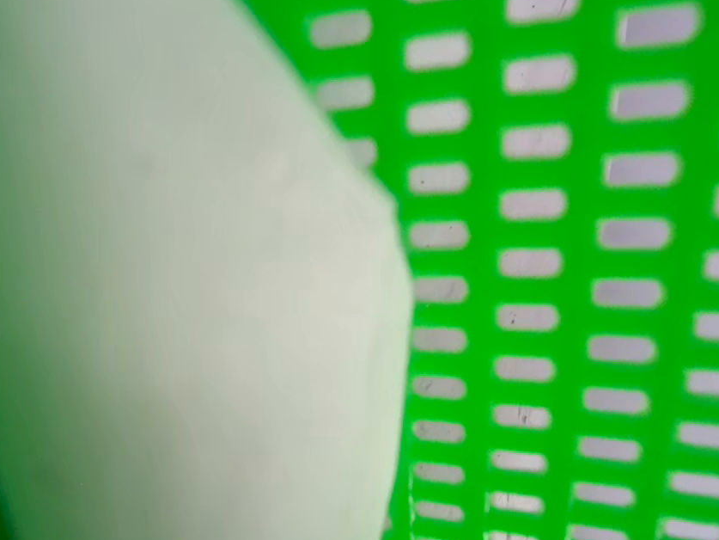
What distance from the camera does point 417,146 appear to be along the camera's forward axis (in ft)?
0.29

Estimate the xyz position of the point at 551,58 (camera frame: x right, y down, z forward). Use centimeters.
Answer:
(2.5, -2.5, 8.2)

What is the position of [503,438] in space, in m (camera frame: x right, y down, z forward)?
(0.024, 0.027, 0.098)

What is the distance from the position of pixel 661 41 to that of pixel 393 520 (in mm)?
83

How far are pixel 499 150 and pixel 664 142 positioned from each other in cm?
2.0

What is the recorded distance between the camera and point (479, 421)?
0.324ft

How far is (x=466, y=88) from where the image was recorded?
0.274 feet

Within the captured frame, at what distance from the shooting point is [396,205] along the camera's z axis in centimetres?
9.1

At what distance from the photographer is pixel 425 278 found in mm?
94

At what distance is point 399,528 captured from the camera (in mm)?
107

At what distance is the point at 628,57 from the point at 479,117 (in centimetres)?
1.9

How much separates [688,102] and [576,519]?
0.06 meters

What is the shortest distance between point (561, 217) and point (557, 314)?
14 mm

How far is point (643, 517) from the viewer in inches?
3.66

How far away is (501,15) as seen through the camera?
0.264 feet

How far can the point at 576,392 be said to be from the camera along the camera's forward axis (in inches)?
3.63

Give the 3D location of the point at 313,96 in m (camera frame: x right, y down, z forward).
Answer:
(-0.007, -0.022, 0.086)

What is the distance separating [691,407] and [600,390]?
0.01 meters
